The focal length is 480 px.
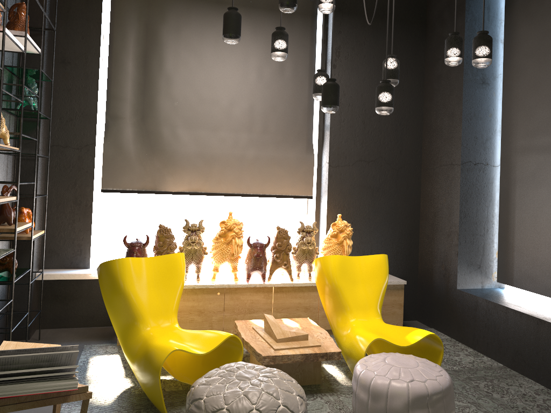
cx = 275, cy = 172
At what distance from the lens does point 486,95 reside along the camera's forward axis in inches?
186

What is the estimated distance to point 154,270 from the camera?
353 centimetres

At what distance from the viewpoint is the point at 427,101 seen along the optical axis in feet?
17.2

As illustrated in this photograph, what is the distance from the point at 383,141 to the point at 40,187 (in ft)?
11.3

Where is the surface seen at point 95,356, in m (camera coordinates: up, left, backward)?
(-1.48, 1.44, -3.82)

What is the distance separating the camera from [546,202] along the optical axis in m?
4.16

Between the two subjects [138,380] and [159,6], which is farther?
[159,6]

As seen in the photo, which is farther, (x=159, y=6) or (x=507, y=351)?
(x=159, y=6)

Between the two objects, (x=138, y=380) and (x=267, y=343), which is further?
(x=267, y=343)

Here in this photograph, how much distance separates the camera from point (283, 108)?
512 cm

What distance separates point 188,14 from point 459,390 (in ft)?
13.6

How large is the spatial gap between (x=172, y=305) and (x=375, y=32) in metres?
3.52

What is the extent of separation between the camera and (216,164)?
4911 millimetres

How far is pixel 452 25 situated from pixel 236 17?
2.73 metres

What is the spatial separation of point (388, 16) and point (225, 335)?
2427 mm

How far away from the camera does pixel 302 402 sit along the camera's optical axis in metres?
2.56

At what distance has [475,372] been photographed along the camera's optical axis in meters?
3.79

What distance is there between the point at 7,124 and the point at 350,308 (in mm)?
3141

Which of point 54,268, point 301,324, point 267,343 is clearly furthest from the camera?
point 54,268

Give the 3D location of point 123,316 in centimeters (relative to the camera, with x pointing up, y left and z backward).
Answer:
(-100, 106, -331)

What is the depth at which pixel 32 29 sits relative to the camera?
4.21 m

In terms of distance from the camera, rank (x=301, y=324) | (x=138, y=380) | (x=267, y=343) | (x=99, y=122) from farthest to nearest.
(x=99, y=122) > (x=301, y=324) > (x=267, y=343) > (x=138, y=380)

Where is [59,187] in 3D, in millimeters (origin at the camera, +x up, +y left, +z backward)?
(-151, 2047, -4521)
